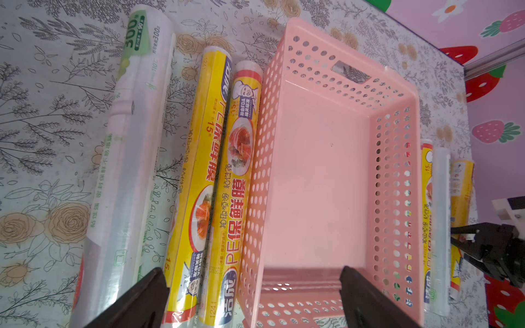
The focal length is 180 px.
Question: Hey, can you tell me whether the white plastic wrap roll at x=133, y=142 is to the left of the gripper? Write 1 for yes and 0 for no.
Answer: 1

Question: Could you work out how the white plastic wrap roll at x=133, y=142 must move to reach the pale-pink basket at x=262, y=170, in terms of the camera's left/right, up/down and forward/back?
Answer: 4.9 in right, 1.0 in down, 1.2 in forward

